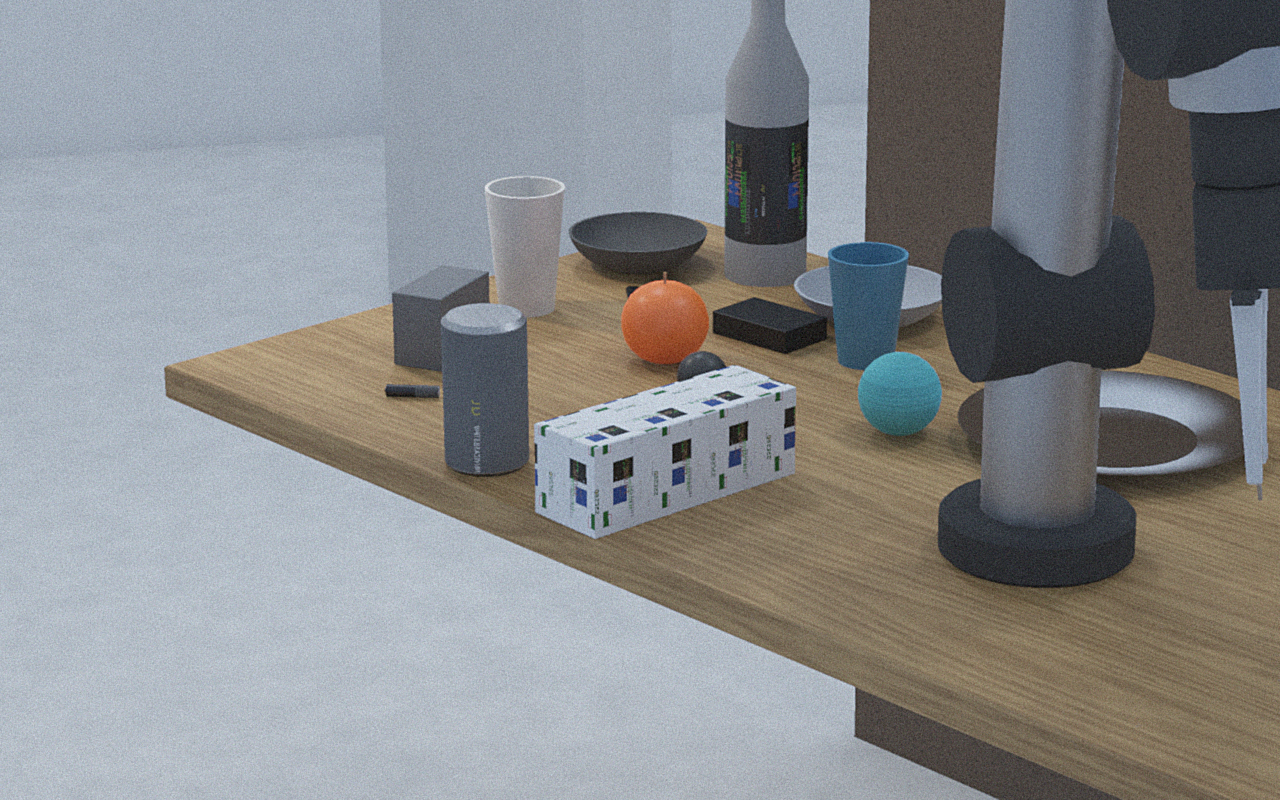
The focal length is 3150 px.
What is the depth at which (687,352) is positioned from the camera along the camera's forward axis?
265.4cm

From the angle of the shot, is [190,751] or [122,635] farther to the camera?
[122,635]

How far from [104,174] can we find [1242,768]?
3.971 m

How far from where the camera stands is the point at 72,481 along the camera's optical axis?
4.215 m

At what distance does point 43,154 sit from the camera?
5.750 meters

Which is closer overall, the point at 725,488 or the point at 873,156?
the point at 725,488

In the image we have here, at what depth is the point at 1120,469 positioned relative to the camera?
7.900ft

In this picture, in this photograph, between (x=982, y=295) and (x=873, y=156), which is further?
(x=873, y=156)

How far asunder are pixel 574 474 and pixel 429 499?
17.8 centimetres

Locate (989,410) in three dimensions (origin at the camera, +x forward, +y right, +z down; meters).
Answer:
(2.232, 0.248, 0.007)

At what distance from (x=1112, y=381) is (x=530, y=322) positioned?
20.70 inches

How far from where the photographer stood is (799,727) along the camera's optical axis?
3.497m

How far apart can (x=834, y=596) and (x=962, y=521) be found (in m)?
0.113

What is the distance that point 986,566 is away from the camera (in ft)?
7.299

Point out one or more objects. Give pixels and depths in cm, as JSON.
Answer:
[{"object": "bowl", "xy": [638, 240], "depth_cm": 297.9}, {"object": "cup", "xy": [866, 300], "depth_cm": 263.0}]

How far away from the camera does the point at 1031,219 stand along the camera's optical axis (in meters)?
2.155

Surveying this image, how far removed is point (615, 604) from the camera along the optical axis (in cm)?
382.0

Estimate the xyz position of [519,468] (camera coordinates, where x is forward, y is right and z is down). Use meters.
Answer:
(2.436, -0.093, 0.053)
